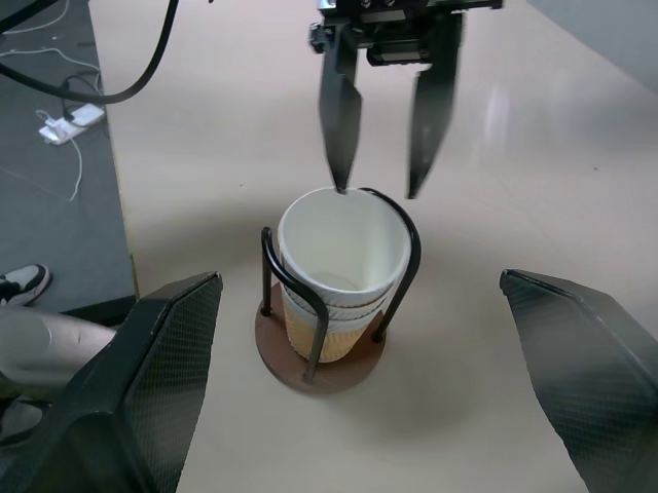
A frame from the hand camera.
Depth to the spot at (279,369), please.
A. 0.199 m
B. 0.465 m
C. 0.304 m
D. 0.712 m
C
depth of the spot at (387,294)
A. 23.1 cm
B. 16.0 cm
A
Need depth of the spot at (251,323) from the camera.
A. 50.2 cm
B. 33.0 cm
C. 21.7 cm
B
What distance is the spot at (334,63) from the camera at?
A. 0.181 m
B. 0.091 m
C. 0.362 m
A
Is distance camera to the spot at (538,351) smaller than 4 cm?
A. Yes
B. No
B
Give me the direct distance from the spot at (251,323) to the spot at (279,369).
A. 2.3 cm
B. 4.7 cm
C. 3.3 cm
B
